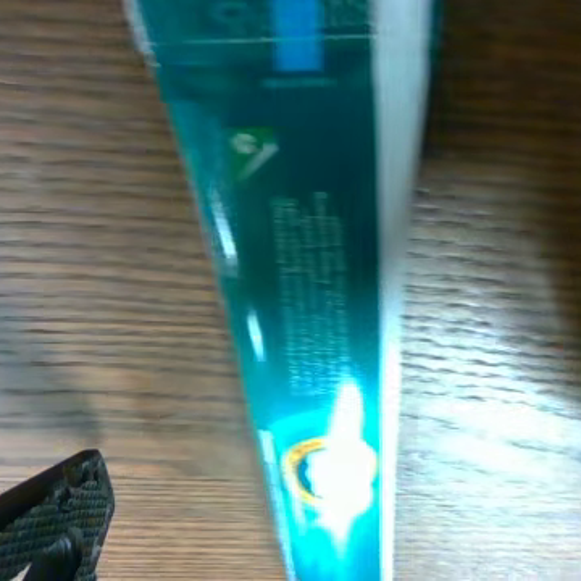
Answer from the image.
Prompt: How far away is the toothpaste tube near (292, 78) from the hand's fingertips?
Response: My estimate: 69 mm.

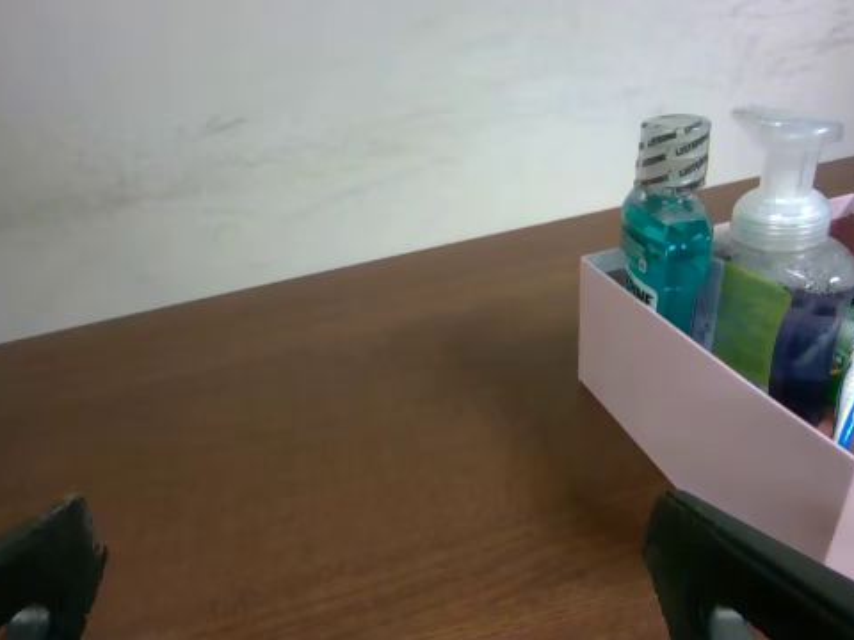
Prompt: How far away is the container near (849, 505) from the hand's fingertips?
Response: My estimate: 196 mm.

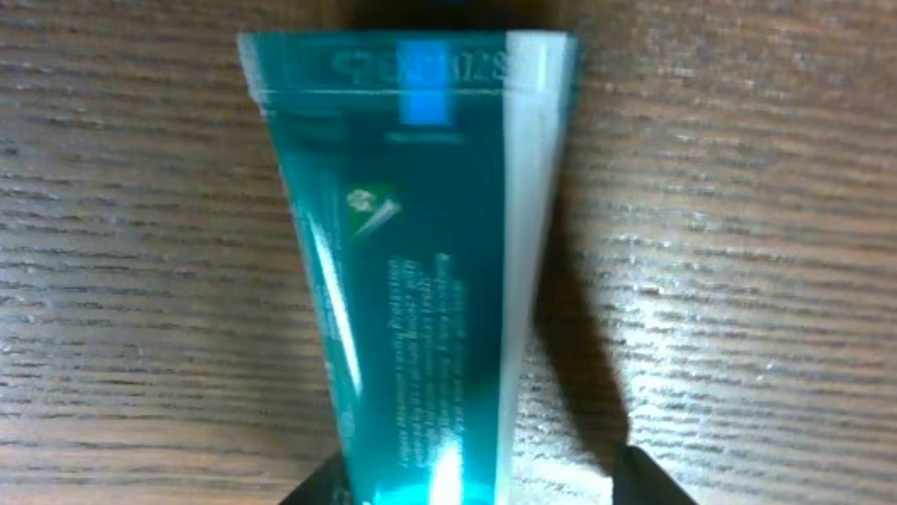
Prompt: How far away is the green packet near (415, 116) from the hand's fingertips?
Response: My estimate: 64 mm.

